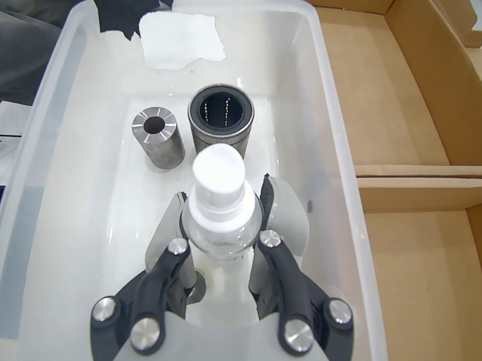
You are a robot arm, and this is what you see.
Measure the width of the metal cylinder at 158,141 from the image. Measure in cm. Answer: Approx. 3.6 cm.
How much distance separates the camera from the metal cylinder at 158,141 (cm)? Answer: Approx. 17.2 cm.
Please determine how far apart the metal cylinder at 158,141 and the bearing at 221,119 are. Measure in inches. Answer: Approx. 2.4 in.
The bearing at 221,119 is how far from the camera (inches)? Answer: Approx. 7.4 in.
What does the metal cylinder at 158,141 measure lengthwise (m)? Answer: Approx. 0.060 m.
